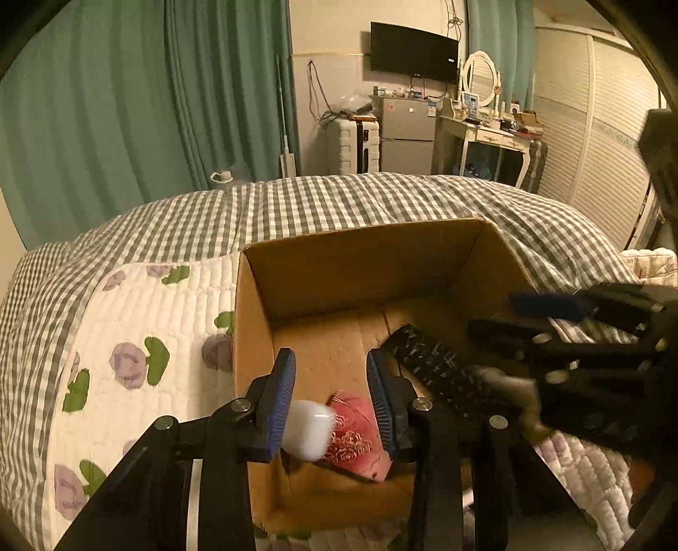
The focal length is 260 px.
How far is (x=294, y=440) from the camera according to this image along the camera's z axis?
0.492ft

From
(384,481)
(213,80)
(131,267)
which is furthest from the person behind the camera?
(213,80)

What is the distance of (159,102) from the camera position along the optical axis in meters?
1.163

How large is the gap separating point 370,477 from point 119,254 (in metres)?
0.403

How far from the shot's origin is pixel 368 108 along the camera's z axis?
1370 millimetres

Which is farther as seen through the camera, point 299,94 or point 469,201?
point 299,94

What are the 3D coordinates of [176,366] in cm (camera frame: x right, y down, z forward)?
(-15.0, 7.6, 21.7)

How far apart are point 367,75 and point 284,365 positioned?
6.990 feet

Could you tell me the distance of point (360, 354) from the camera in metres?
0.250

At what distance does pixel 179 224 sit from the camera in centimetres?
37.6

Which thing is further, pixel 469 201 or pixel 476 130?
pixel 476 130

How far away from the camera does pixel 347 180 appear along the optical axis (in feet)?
1.507

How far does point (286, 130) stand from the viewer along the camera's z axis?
1.760m

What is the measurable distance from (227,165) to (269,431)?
2.210 metres

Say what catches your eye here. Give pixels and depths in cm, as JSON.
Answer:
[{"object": "grey checked duvet", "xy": [339, 199], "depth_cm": 41.6}, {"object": "open cardboard box", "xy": [365, 231], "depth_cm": 19.6}, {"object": "small white case", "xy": [307, 430], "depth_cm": 15.0}, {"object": "small fridge", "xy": [407, 132], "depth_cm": 148.2}, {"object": "floral quilted sheet", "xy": [140, 322], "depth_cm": 22.6}, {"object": "black remote", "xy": [432, 365], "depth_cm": 21.3}]

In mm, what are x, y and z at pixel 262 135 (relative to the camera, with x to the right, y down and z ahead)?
(-520, -1206, 1744)

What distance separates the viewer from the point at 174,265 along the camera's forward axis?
0.309m

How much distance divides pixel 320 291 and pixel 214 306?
12.9cm
